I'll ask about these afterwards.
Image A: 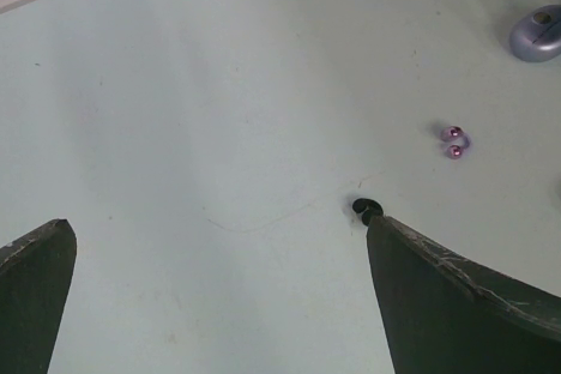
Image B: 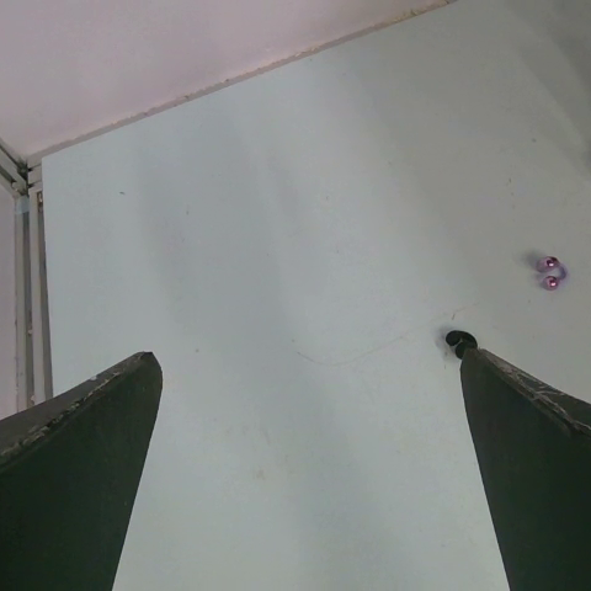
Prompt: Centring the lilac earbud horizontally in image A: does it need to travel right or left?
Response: Left

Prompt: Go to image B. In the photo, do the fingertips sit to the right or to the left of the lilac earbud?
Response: Left

